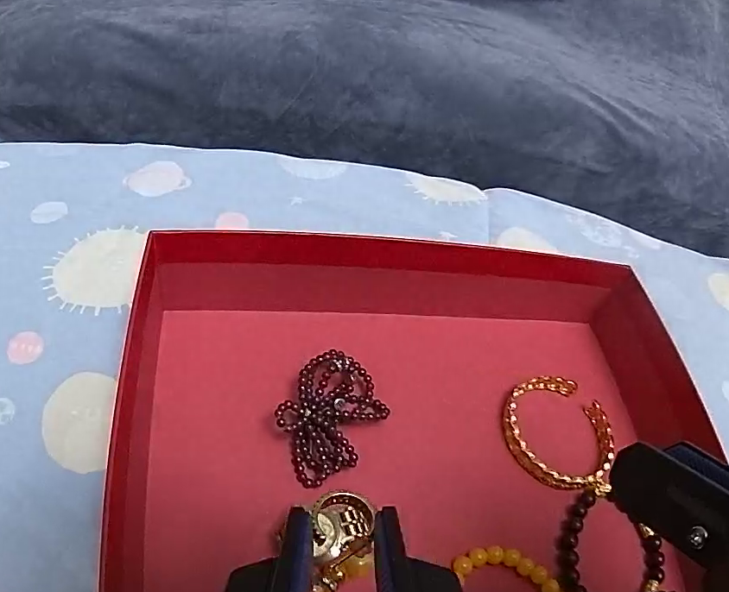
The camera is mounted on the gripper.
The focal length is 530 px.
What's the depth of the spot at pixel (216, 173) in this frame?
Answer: 13.0 inches
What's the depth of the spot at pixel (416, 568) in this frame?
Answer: 3.6 inches
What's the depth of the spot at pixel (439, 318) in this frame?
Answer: 10.7 inches
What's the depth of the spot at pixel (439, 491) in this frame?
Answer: 8.1 inches
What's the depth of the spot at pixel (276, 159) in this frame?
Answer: 13.9 inches
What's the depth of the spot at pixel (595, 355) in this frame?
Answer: 10.9 inches
